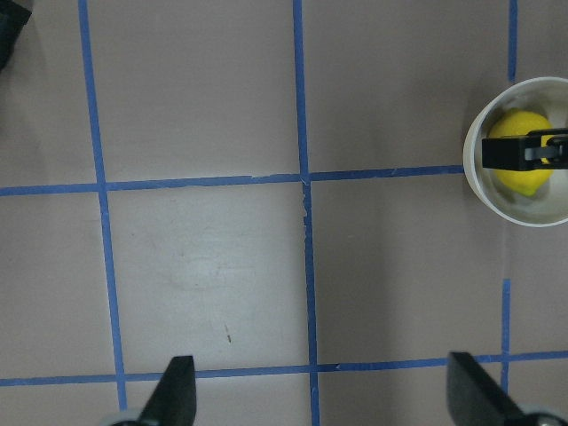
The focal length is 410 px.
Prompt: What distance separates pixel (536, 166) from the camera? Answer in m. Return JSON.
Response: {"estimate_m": 0.328}

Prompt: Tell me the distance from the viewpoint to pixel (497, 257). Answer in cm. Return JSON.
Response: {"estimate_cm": 50.1}

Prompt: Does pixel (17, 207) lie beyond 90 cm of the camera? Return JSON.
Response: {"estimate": false}

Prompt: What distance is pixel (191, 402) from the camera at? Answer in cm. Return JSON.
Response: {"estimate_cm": 14.0}

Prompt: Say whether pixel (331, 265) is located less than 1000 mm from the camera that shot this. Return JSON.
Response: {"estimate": true}

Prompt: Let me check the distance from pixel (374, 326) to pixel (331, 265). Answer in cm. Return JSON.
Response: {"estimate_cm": 9.4}

